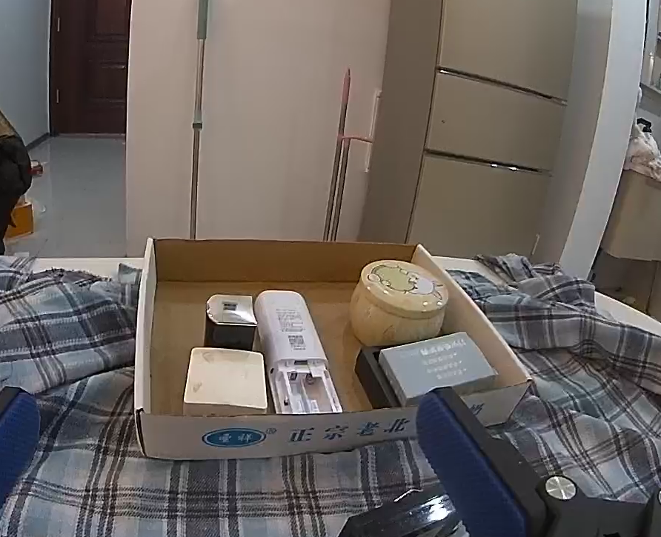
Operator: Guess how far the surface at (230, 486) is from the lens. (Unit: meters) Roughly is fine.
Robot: around 0.21 m
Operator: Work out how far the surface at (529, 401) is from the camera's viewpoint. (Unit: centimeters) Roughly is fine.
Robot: around 31 cm
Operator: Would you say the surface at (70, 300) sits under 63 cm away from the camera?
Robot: yes
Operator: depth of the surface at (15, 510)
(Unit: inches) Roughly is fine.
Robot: around 6 in
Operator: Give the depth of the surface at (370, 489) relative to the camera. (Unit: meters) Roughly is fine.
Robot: around 0.23 m
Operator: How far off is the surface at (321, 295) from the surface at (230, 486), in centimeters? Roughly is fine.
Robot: around 20 cm
